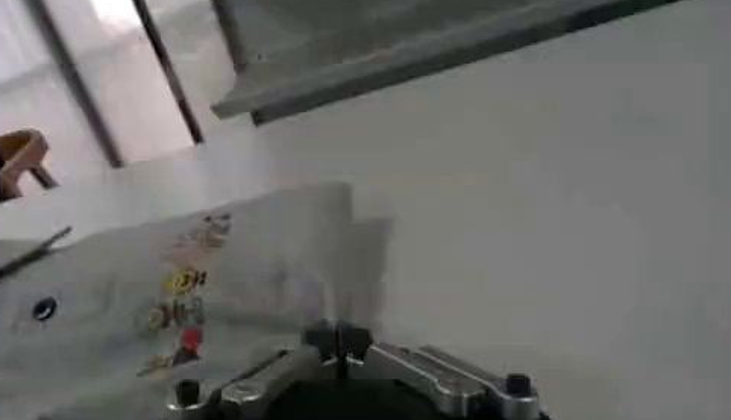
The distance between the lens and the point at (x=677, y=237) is 21.9 cm.
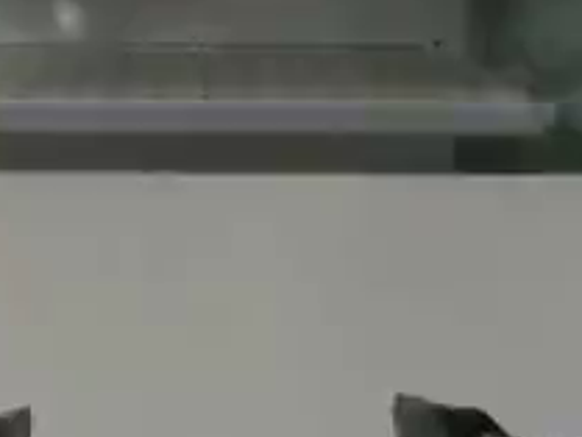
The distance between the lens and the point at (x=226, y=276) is 43.2 cm.
